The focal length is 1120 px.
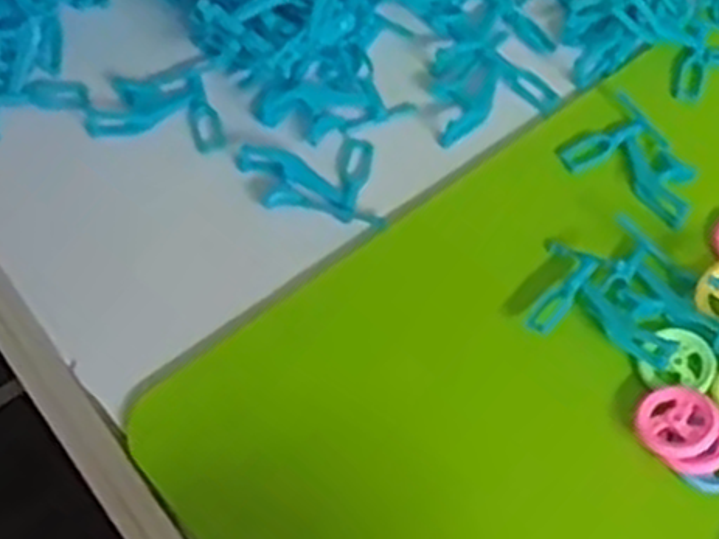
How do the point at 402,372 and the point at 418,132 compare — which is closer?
the point at 402,372

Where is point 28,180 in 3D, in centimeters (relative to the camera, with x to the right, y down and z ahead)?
(-13.4, -3.5, 46.3)

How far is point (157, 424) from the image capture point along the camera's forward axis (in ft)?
1.348

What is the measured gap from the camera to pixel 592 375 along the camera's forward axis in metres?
0.425

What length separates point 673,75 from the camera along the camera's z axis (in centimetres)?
49.0

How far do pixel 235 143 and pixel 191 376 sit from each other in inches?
4.17

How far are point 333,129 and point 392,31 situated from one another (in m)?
0.054

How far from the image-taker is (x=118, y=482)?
1.270 ft

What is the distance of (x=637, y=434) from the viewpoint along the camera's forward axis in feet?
1.354

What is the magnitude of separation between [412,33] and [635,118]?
10.3 cm

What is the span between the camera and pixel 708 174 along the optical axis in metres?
0.468

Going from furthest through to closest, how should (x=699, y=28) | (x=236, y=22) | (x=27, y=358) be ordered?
(x=699, y=28) > (x=236, y=22) > (x=27, y=358)

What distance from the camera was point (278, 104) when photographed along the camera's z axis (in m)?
0.474

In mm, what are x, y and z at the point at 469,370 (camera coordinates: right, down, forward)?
(42, 39, 425)

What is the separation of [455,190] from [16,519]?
0.552 m

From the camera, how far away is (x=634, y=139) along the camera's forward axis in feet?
1.554

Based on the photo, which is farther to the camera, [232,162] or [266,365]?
[232,162]

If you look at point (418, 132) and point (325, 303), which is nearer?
point (325, 303)

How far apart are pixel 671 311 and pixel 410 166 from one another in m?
0.121

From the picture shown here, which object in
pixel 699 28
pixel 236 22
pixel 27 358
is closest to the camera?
pixel 27 358

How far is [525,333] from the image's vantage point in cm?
42.8

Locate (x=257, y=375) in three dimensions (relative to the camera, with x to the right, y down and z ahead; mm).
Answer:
(-38, 40, 417)

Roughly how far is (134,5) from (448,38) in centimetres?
13.5
